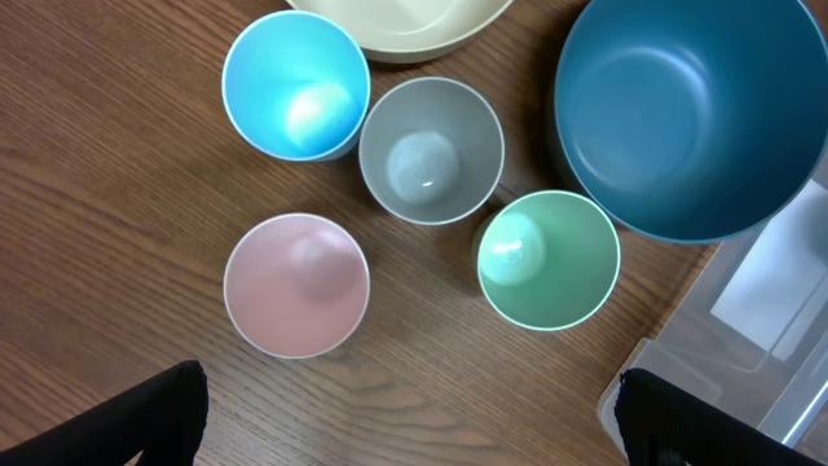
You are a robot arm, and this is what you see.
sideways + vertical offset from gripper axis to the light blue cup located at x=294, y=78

left by 3.2 inches / up by 1.7 inches

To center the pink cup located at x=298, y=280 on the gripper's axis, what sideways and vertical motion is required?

left by 3.3 inches / down by 3.4 inches

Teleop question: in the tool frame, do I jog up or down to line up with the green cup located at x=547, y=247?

down

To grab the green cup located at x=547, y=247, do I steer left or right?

right

